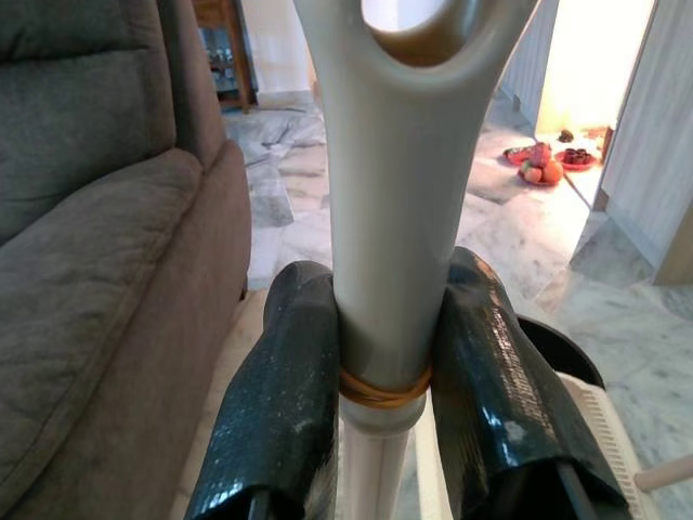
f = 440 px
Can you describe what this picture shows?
Two dark, shiny gripper fingers hold a pale plastic handle with a hole near its top, in a room with a marble-patterned floor, a grey-brown sofa on the left and plates of what looks like fruit on the floor near a bright doorway.

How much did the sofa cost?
Can't tell from the photo.

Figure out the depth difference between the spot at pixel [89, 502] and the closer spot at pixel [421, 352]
36.5 cm.

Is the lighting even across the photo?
No, the doorway at the upper right is very bright while the rest of the room is dimmer.

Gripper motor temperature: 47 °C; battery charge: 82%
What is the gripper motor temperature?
47 °C

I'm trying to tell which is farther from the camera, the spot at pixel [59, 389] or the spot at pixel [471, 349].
The spot at pixel [59, 389].

